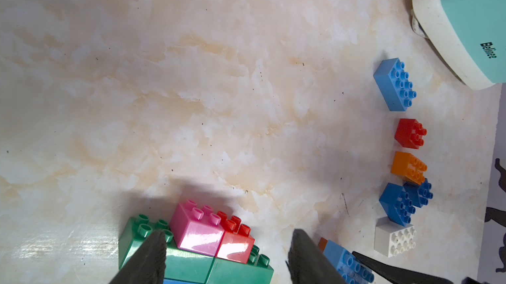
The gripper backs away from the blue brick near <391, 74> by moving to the left.
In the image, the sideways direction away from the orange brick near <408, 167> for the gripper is left.
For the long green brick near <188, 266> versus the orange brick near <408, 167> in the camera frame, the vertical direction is down.
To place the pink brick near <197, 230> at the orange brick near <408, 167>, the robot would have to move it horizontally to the right in the image.
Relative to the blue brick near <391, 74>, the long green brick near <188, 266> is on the left in the image.
